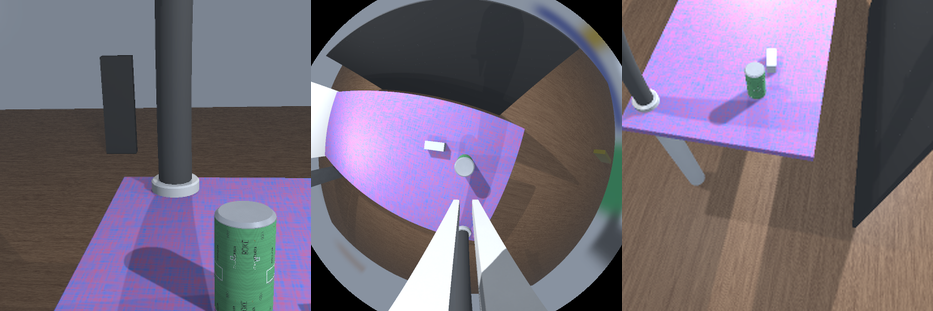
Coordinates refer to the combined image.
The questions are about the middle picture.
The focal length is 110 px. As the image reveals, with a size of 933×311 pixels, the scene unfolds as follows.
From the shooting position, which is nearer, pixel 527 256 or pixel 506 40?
pixel 506 40

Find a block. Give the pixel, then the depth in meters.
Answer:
[434, 146], 0.434 meters

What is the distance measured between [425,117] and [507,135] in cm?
38.1

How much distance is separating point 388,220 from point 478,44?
2269 mm

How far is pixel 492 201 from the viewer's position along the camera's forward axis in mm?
497

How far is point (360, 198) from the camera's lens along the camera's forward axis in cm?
126.7

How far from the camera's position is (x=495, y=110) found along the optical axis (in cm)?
105.6

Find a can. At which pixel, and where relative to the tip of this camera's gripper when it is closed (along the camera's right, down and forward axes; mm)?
(464, 166), offset (-6, -11, 265)

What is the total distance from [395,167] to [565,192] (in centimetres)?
222.7

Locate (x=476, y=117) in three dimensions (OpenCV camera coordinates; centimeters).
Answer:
(4.2, -16.4, 46.2)

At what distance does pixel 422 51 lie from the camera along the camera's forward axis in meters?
0.395

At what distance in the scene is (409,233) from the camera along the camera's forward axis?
51.67 inches

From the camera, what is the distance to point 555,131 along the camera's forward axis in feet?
3.854

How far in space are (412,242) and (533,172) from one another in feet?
7.116

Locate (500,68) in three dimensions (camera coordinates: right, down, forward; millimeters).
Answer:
(176, -447, 434)

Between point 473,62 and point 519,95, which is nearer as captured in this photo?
point 473,62

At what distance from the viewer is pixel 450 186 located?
489mm

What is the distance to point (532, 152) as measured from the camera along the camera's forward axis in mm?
1200

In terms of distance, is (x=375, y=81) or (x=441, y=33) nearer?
(x=441, y=33)
